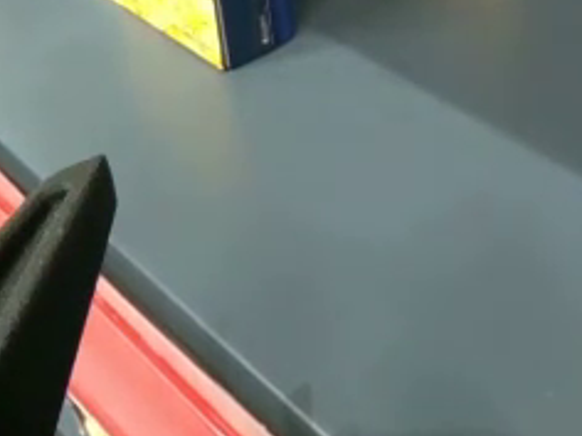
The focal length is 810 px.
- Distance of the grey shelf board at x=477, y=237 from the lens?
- 0.239 m.
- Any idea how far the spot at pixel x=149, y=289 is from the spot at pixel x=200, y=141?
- 0.064 m.
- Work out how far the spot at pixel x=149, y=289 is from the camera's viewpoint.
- 0.241 m.
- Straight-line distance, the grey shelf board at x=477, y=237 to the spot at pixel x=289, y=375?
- 0.072 m.
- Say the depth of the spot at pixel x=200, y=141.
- 0.283 m.
